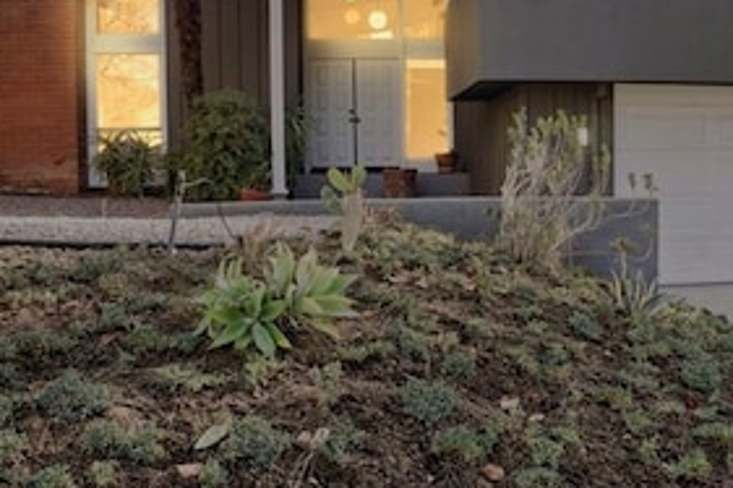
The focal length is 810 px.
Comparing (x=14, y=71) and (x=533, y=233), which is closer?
(x=533, y=233)

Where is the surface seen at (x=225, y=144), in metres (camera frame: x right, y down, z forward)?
(-1.63, -1.18, 9.76)

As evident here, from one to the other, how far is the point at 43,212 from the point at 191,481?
283 inches

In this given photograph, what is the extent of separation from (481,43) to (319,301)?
5793 mm

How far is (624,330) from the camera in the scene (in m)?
3.77

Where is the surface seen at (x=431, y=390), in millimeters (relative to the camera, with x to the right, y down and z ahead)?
(233, 499, 2824)

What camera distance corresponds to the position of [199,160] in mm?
9732

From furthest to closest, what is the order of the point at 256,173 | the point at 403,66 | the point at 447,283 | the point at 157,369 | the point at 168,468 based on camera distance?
the point at 403,66, the point at 256,173, the point at 447,283, the point at 157,369, the point at 168,468

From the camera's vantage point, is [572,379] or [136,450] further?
[572,379]

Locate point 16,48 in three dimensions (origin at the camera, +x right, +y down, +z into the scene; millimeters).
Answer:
(-4729, -2696, 11505)

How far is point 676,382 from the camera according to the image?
3.25m

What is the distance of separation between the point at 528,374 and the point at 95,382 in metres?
1.55

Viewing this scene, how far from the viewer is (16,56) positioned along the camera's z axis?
1150cm

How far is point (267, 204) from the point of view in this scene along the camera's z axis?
7742 mm

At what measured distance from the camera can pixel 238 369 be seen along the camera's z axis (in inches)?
115

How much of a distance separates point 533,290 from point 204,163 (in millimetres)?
6379

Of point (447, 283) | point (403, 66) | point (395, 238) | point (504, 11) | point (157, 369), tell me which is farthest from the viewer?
point (403, 66)

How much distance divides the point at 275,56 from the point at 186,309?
6.18 meters

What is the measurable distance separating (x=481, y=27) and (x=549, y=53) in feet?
2.48

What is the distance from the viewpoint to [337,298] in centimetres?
314

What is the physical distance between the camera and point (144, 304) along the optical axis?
3490 millimetres

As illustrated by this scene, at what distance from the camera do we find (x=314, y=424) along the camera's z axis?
2604mm

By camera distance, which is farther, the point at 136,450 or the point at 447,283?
the point at 447,283
